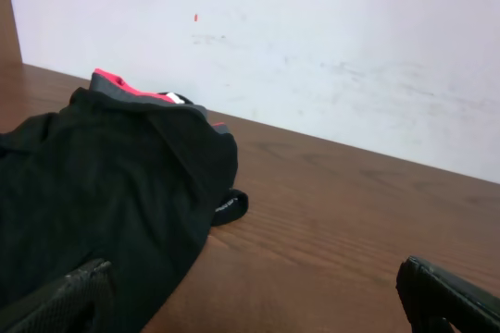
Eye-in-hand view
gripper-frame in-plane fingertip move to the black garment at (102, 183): 16 cm to the left; 8 cm down
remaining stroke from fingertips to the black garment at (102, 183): 19 cm
